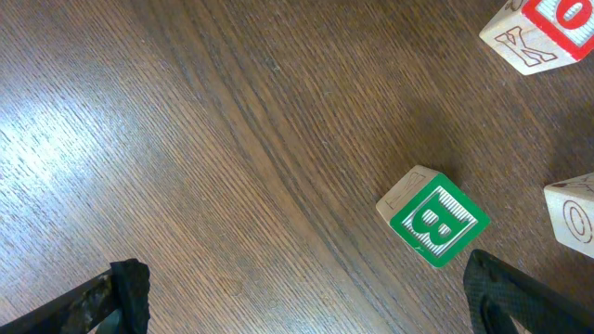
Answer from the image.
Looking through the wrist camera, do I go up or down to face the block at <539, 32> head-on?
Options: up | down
up
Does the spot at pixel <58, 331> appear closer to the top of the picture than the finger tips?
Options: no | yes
no
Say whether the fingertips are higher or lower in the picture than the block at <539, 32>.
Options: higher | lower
lower
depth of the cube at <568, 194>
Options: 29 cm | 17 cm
17 cm
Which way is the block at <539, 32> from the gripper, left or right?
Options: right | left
right
